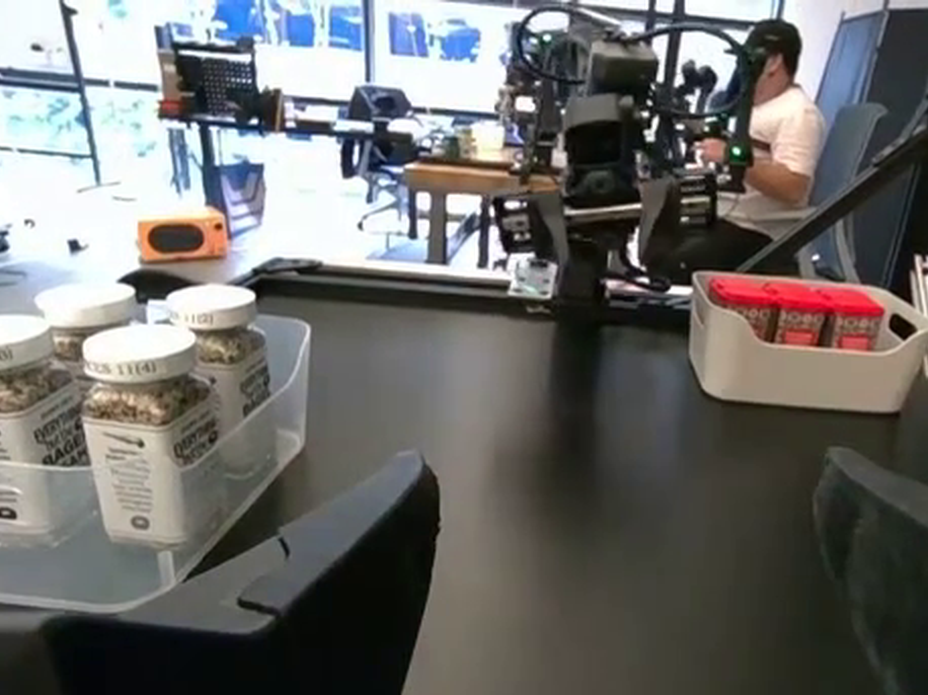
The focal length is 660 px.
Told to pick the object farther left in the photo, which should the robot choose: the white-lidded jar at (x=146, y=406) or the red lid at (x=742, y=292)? the white-lidded jar
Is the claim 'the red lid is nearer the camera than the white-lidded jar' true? no
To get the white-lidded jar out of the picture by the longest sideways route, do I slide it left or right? right
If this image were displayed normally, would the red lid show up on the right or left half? right
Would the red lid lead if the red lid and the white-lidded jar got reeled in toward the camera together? no
